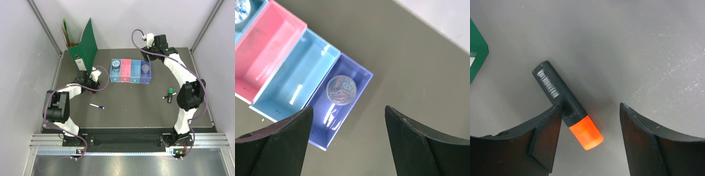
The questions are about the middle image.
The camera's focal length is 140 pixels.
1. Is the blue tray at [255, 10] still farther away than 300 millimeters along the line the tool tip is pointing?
No
